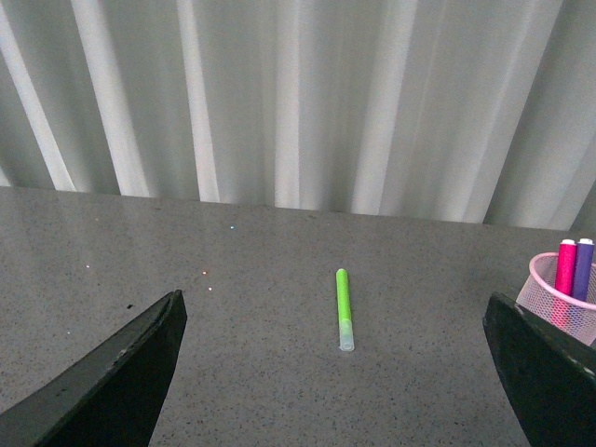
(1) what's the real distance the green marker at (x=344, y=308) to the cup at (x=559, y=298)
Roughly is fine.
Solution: About 227 mm
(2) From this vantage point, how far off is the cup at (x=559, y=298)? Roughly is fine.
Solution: About 376 mm
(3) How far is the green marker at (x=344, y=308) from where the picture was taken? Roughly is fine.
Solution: About 459 mm
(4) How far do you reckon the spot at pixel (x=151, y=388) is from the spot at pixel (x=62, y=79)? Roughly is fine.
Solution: About 711 mm
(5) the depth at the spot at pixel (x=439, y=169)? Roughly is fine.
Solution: About 673 mm
